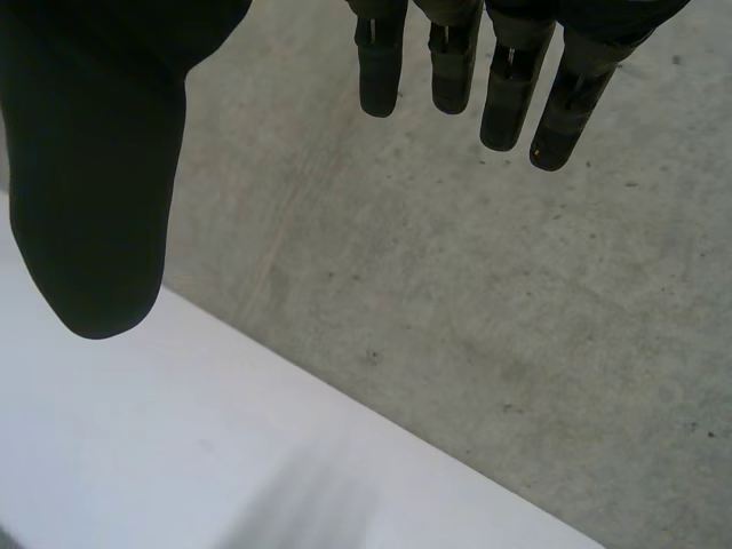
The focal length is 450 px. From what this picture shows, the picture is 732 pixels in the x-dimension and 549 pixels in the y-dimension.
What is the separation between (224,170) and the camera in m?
0.692

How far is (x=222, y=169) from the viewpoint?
692 mm

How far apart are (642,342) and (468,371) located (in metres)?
0.228

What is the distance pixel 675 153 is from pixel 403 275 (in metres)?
0.372

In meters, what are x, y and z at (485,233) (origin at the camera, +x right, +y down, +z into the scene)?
(0.168, -0.050, 0.613)

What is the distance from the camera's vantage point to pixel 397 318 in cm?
65.6

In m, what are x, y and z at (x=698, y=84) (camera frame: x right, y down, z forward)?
(0.403, -0.224, 0.534)

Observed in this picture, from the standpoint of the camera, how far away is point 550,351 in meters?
0.612

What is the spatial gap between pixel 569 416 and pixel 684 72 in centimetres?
45.8

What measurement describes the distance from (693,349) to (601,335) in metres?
0.111

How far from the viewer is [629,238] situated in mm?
572

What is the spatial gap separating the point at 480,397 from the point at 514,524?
0.166m

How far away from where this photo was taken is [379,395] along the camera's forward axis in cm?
67.6

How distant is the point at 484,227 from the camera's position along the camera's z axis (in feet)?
2.009

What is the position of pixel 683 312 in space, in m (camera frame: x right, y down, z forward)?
(0.410, 0.054, 0.569)

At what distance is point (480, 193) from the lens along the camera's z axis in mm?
608

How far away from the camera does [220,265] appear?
2.338 ft

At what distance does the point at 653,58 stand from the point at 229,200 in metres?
0.598
